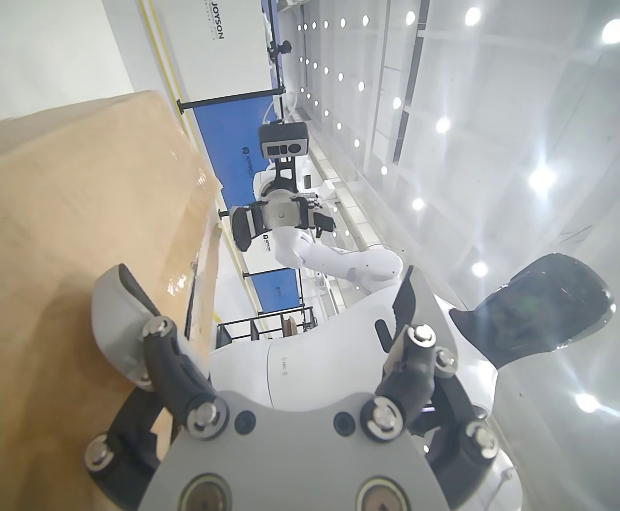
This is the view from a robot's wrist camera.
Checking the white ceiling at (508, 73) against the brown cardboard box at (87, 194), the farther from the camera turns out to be the white ceiling.
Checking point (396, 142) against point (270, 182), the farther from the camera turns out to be point (396, 142).
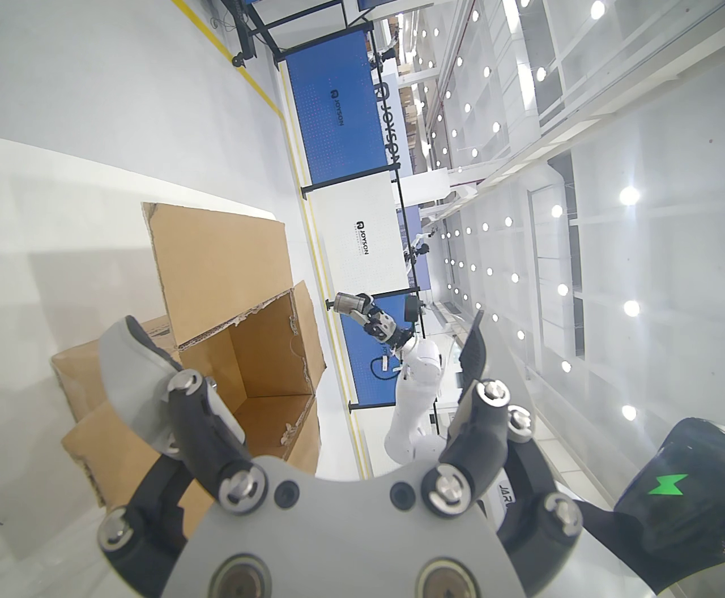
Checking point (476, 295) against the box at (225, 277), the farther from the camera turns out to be point (476, 295).
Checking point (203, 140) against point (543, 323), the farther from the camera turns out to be point (543, 323).
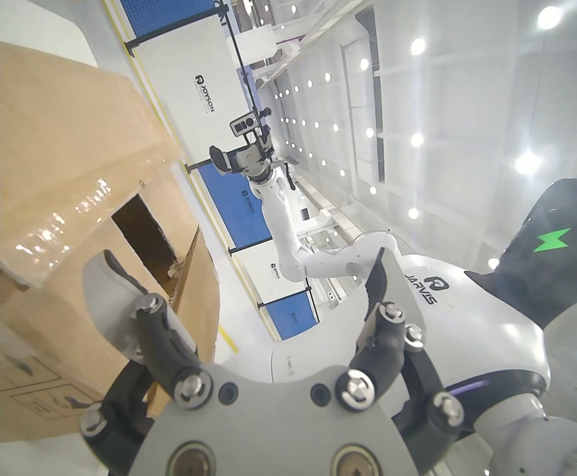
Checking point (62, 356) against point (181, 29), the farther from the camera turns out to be point (181, 29).
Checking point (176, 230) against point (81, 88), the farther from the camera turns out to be point (176, 230).
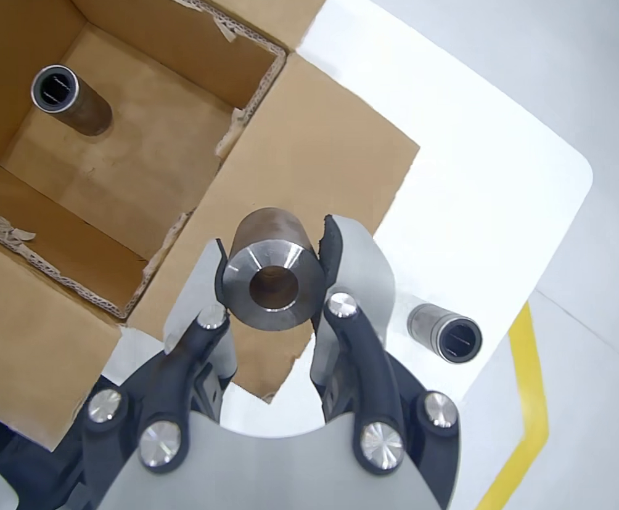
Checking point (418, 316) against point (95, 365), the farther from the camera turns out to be point (418, 316).
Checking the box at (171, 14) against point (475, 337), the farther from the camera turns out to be point (475, 337).
